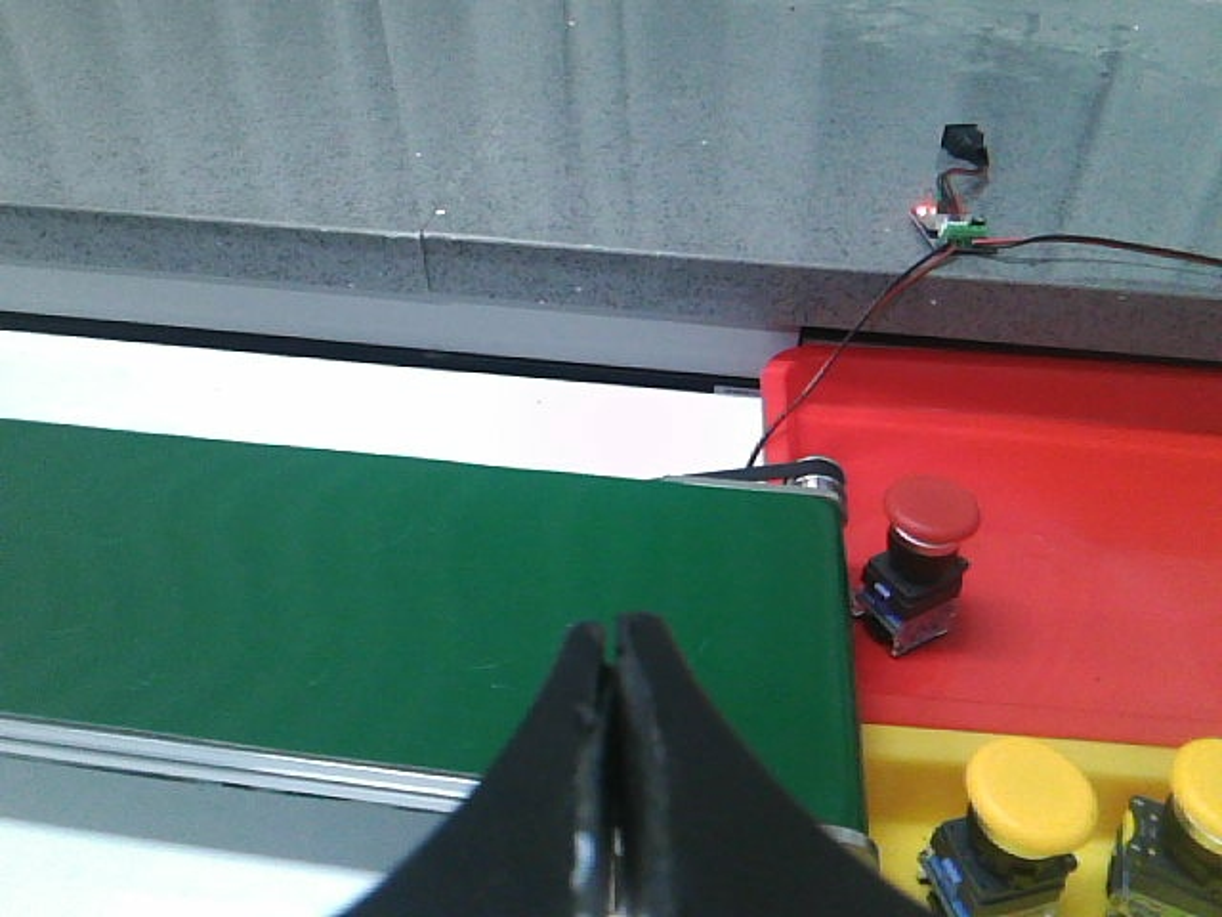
Planning a pinch grasp: is the red button at <930, 511> narrower than the 0.02 metres finger gap?
A. Yes B. No
B
Give me the depth of the yellow tray at <913, 765>.
A. 0.17 metres B. 0.35 metres
B
What's the depth to the red tray at <1089, 631>?
A. 0.71 metres B. 0.16 metres C. 0.26 metres D. 0.43 metres
D
